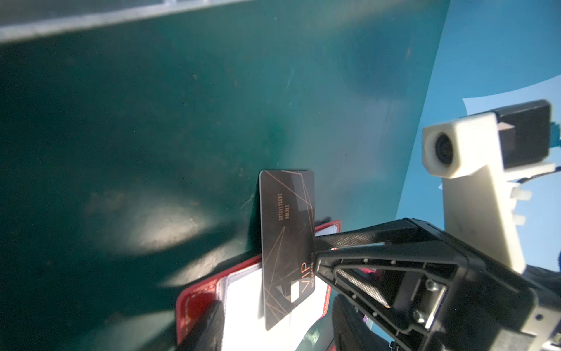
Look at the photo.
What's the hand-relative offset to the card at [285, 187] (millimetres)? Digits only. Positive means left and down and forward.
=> -4, -35, 40
